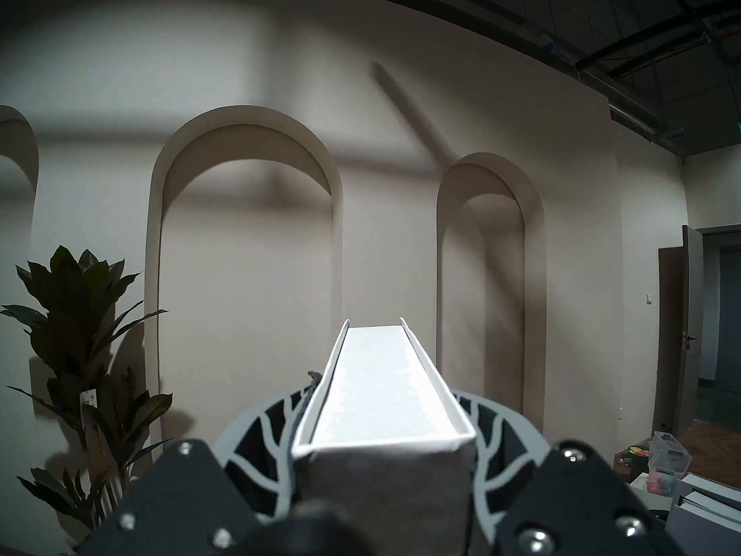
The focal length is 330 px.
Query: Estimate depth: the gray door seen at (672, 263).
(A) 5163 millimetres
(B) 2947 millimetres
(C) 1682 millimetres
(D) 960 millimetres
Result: B
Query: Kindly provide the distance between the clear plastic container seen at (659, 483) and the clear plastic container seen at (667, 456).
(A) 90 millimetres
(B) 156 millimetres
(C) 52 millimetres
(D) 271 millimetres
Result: D
